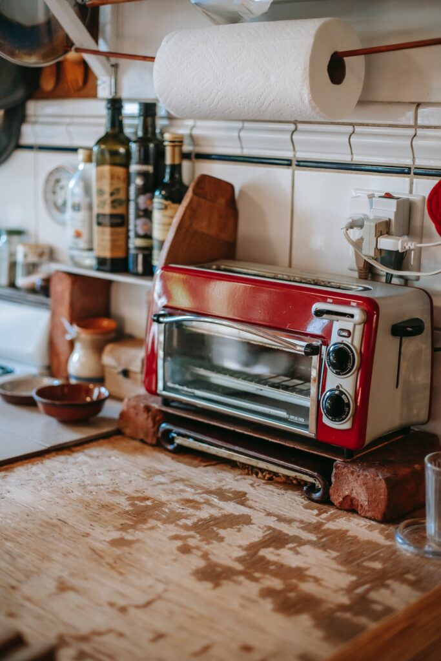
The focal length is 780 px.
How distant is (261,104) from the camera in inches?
53.3

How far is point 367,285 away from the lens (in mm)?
1343

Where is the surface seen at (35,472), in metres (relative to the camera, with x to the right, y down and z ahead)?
(-0.33, 0.25, 1.39)

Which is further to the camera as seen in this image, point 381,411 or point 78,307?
point 78,307

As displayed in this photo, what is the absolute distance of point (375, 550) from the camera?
3.75 ft

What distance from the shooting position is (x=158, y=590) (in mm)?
1007

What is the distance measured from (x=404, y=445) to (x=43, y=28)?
45.5 inches

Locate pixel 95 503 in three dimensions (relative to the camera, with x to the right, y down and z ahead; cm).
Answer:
(-20, 28, 127)

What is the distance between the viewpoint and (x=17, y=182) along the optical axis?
2160 mm

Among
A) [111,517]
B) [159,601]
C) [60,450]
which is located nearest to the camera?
[159,601]

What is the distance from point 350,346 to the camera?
121 centimetres

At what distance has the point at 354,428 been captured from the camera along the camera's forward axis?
1227 mm

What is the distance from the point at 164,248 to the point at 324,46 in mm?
491

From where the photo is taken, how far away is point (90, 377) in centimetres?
185

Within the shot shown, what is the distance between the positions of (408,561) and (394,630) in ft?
0.54

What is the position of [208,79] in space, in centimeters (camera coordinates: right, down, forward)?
(-2, -45, 140)

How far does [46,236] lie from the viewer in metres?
2.12

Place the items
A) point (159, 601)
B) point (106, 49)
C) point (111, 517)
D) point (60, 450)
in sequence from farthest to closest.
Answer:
point (106, 49), point (60, 450), point (111, 517), point (159, 601)

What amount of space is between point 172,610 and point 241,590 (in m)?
0.10

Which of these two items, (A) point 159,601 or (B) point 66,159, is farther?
(B) point 66,159

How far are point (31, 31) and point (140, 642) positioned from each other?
1.30 meters

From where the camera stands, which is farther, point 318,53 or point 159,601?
point 318,53

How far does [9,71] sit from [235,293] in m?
1.02
